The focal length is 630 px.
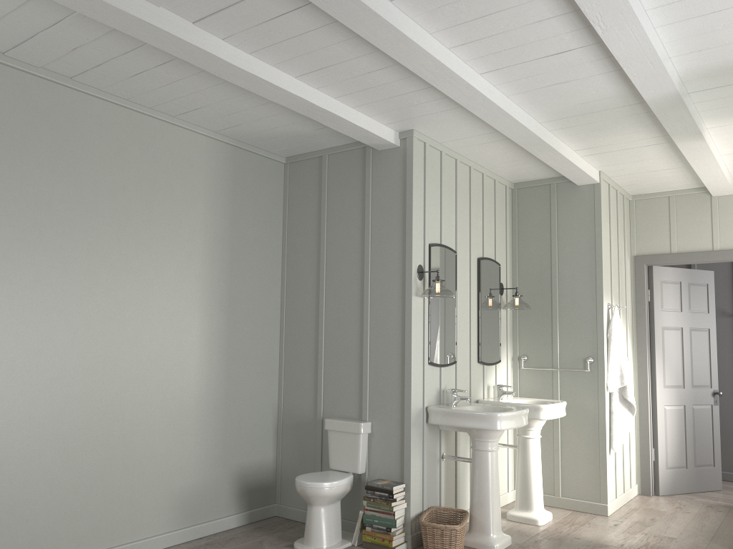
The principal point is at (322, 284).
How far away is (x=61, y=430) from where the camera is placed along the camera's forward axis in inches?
137

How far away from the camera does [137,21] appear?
2.74m

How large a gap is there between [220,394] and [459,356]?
1.77 metres

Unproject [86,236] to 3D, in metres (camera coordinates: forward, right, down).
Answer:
(3.66, -1.36, -0.27)

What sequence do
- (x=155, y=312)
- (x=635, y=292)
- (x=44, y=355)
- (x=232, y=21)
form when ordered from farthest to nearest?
(x=635, y=292) > (x=155, y=312) > (x=44, y=355) > (x=232, y=21)

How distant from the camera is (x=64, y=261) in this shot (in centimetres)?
354

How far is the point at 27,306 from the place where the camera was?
3370 mm

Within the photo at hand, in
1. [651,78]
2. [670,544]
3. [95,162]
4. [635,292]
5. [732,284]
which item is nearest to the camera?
[651,78]

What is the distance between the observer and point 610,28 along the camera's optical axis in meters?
2.72

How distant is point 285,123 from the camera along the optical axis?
14.0 ft

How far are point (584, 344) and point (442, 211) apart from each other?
69.3 inches

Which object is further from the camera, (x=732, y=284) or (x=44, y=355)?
(x=732, y=284)

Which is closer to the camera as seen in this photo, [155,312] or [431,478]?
[155,312]

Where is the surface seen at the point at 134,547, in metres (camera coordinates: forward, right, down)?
(3.81, -1.13, 1.59)

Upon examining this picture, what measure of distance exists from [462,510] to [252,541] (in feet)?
4.64

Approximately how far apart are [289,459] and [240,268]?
1.48 meters

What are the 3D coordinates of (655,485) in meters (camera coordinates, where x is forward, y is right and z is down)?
(5.75, 3.03, 1.83)

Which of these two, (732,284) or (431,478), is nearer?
(431,478)

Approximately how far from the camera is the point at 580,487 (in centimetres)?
513

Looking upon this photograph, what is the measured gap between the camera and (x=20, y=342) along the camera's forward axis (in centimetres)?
333

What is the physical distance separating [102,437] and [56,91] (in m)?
1.99

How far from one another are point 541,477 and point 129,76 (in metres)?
4.03

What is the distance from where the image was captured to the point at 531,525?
468 cm
